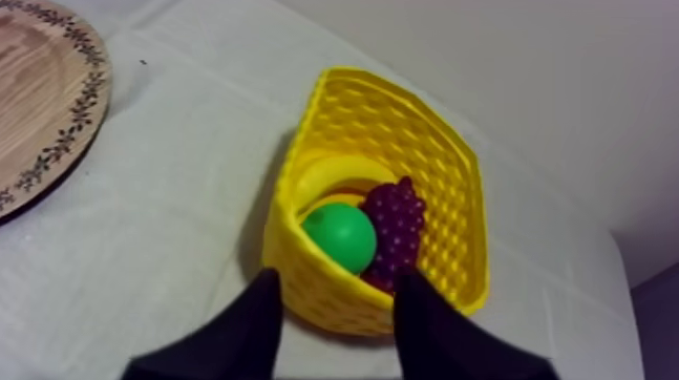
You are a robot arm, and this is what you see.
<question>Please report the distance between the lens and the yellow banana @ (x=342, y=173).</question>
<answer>About 14.9 in.</answer>
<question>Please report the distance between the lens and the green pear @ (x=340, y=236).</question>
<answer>About 12.1 in.</answer>
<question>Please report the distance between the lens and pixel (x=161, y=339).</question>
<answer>About 9.9 in.</answer>
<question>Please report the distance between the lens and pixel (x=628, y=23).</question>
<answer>About 18.1 in.</answer>
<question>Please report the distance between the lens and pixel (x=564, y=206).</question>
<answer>About 25.5 in.</answer>
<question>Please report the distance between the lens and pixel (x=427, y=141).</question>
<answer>About 15.7 in.</answer>
